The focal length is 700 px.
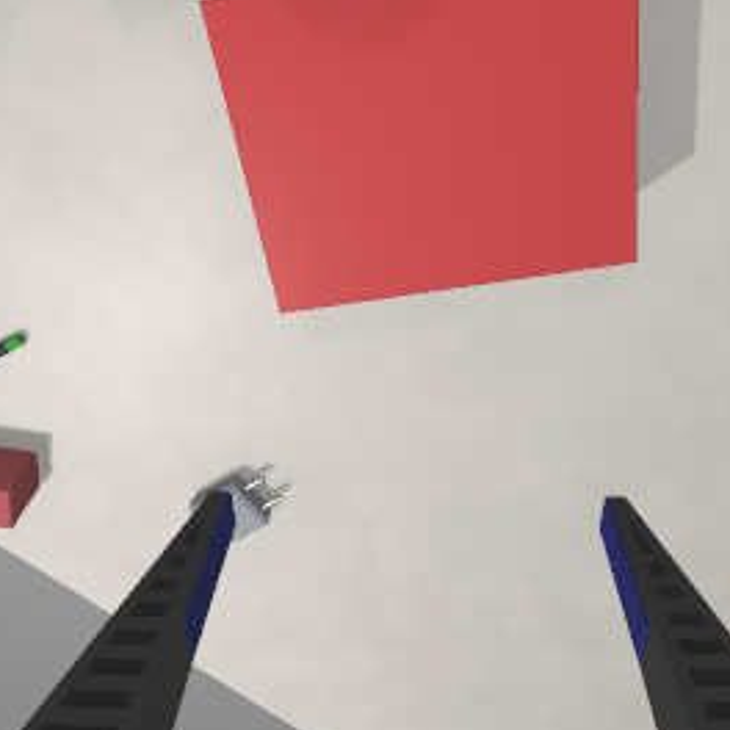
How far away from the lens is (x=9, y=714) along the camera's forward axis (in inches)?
77.07

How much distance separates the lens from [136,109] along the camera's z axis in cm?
36.0

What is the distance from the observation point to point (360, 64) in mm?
284

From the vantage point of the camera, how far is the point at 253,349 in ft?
1.412

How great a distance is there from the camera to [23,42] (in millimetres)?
346

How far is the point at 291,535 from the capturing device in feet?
1.661

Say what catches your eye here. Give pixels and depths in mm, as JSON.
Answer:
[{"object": "charger", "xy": [247, 504], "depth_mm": 471}, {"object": "box", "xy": [438, 120], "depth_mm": 294}]

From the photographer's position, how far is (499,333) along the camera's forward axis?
0.419 m
